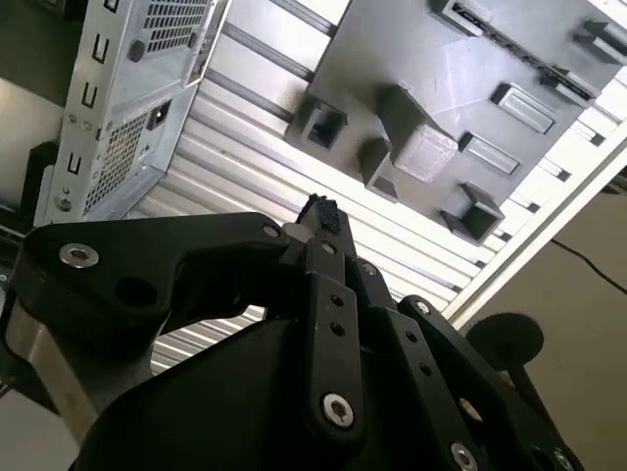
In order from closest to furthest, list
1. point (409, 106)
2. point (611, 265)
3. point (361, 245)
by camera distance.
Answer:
point (409, 106)
point (361, 245)
point (611, 265)

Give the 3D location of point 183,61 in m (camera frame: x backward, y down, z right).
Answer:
(-0.256, -0.115, -0.086)

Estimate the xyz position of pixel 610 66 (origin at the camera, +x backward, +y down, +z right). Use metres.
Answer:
(-0.308, -0.135, 0.239)

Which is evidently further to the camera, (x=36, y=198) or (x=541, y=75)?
(x=541, y=75)

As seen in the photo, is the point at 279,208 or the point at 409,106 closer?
the point at 409,106

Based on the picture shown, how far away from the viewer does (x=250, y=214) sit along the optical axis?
0.364 ft

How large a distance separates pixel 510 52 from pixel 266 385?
0.336 m

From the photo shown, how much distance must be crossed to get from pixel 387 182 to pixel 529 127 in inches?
5.12

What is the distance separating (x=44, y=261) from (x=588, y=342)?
6.514 ft

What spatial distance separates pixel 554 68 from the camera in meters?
0.306

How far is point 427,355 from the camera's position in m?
0.088

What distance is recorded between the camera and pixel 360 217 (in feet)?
1.298

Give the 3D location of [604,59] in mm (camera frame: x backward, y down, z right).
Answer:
(-304, -139, 232)

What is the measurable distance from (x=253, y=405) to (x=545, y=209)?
0.409 metres

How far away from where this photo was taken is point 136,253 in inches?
2.99

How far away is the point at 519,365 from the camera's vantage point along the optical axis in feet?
4.990

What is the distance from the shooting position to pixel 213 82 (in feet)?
1.092

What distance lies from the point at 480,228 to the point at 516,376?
142.0 cm

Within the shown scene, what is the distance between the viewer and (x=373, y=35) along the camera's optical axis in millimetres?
305

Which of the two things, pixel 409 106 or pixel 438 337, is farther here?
pixel 409 106

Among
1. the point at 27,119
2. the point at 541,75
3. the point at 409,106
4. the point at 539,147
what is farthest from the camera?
the point at 539,147

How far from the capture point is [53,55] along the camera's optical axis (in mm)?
235

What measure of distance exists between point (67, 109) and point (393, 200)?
24.6cm
